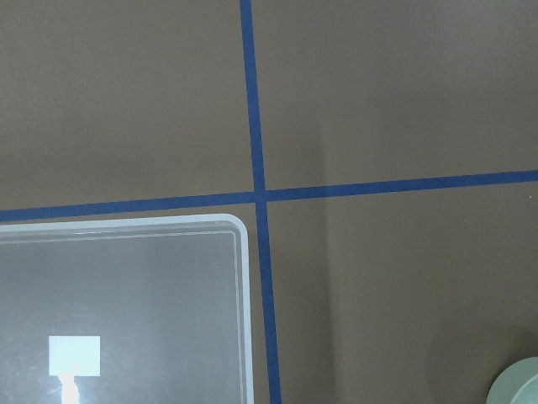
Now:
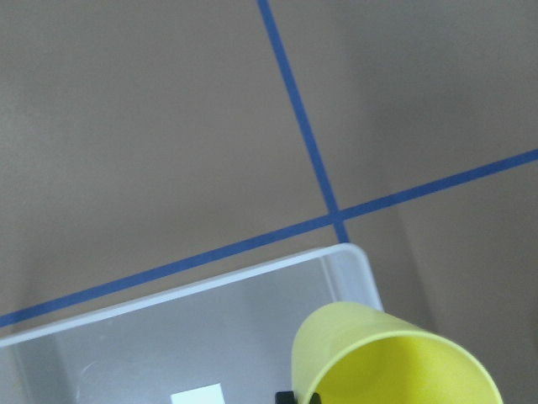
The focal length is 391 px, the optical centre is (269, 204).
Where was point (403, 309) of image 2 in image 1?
[306, 306]
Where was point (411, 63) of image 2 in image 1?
[377, 57]
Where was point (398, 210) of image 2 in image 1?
[326, 205]
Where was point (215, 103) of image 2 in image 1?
[165, 50]
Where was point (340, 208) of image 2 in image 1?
[267, 188]
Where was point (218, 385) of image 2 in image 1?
[97, 338]
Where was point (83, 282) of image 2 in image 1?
out of view
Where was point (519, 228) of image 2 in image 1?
[446, 252]
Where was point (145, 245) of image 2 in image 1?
[60, 179]
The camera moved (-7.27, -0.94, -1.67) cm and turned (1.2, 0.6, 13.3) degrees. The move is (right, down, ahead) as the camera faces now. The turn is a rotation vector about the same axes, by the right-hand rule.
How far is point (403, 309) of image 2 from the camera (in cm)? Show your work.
Same point in image 1: (306, 306)
Lens distortion: small
With the camera's turn undone = (306, 306) rotated by (-1.2, -0.6, -13.3) degrees = (326, 304)
Parallax in x = 326 - 403 = -77 px
Pixels from centre = 326 - 269 = 57 px
Depth = (focal length * move right - pixels from centre * move ahead) / parallax = (391 * (-7.27) - 57 * (-1.67)) / (-77) = (-2842.57 - (-95.19)) / (-77) = -2747.38 / (-77) = 35.7 cm
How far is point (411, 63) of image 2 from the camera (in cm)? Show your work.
Same point in image 1: (377, 57)
Lens distortion: small
With the camera's turn undone = (377, 57) rotated by (-1.2, -0.6, -13.3) degrees = (336, 46)
Parallax in x = 336 - 411 = -75 px
Pixels from centre = 336 - 269 = 67 px
Depth = (focal length * move right - pixels from centre * move ahead) / parallax = (391 * (-7.27) - 67 * (-1.67)) / (-75) = (-2842.57 - (-111.89)) / (-75) = -2730.68 / (-75) = 36.4 cm
